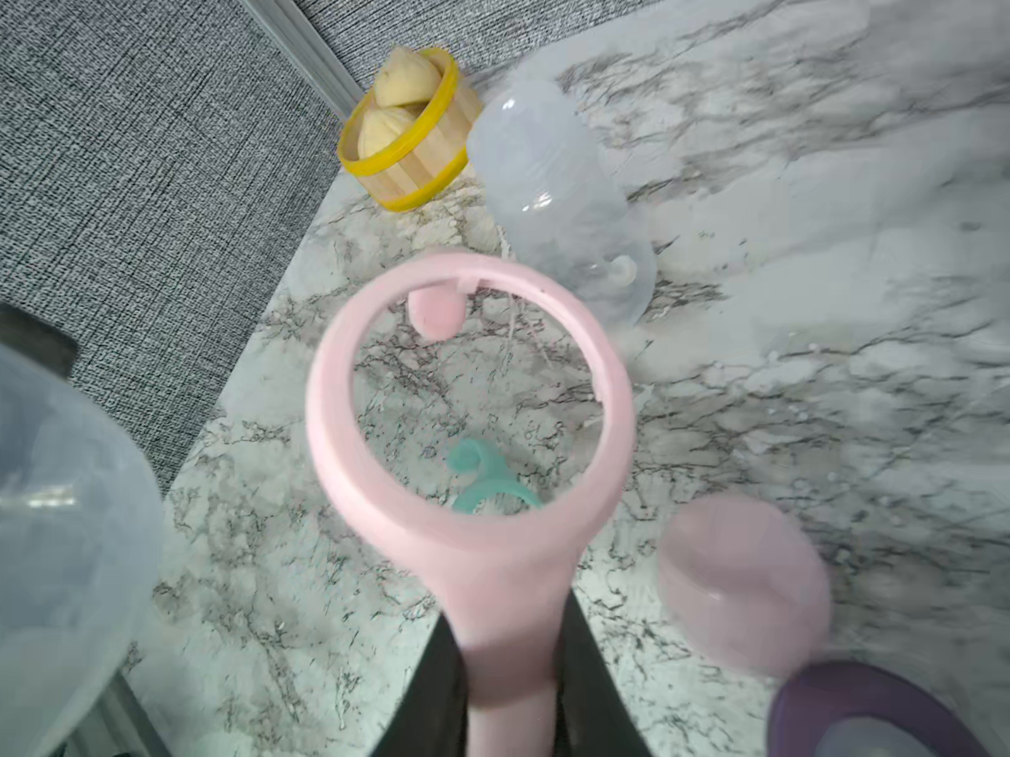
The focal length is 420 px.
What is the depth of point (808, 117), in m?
0.28
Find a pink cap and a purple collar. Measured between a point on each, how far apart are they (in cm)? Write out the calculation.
Pink cap: pixel (743, 584), depth ≈ 15.6 cm
Purple collar: pixel (863, 707), depth ≈ 15.1 cm
Offset across the image ≈ 5.5 cm
Depth offset = 15.6 − 15.1 = 0.5 cm
Distance = √(offset across the image² + depth offset²) = √(5.5² + 0.5²) = 5.5 cm
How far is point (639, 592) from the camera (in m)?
0.21
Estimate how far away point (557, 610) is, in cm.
7.3
